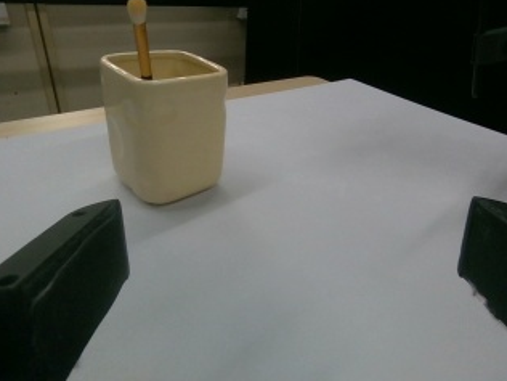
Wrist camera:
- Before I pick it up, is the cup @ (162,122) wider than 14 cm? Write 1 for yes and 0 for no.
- 0
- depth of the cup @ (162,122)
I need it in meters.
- Roughly 0.255 m from the viewpoint.
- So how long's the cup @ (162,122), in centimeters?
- About 13.7 cm, I think.
